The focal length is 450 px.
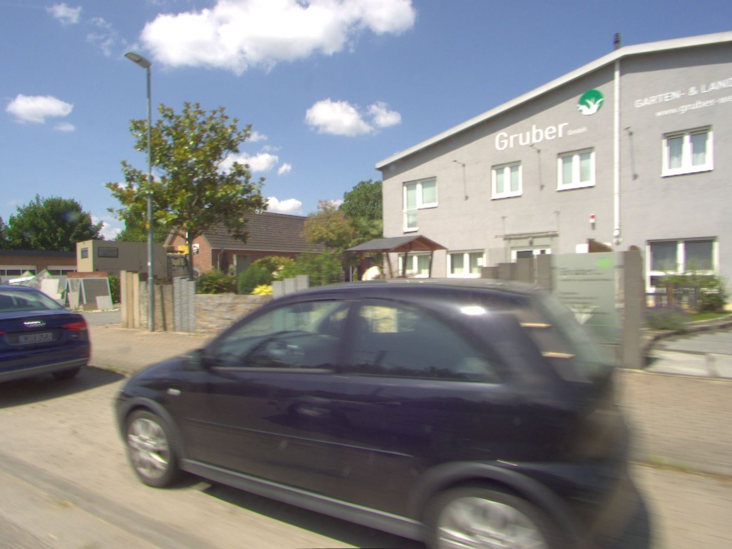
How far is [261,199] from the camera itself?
44.2 feet

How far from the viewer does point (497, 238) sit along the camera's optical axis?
55.8 feet

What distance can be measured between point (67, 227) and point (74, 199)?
3.94 metres

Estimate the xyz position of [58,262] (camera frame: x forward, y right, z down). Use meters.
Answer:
(32.78, -23.01, -0.87)

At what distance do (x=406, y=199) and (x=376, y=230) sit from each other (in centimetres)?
320

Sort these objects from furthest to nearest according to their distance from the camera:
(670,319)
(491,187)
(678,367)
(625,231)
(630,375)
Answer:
(491,187) → (625,231) → (670,319) → (678,367) → (630,375)

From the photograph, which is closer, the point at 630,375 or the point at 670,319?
the point at 630,375

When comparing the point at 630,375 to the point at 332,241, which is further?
the point at 332,241

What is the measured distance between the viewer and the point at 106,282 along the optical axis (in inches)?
774

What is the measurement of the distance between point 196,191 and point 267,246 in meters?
22.9

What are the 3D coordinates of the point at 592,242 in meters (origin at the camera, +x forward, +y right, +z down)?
(12.79, 6.31, -0.84)

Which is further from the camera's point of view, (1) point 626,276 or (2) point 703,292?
(2) point 703,292

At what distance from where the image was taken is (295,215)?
47314 millimetres

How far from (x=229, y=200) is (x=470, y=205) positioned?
10.1 metres

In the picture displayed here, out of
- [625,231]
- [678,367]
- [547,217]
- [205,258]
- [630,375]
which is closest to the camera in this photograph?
[630,375]

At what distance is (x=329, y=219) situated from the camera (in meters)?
16.7

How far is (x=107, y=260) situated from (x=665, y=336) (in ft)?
83.4

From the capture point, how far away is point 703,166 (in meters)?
13.6

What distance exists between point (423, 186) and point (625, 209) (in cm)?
801

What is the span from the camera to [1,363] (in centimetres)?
520

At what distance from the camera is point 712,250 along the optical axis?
536 inches

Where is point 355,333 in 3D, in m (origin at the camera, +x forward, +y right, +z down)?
(2.39, -0.06, 0.31)

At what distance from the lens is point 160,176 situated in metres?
12.4
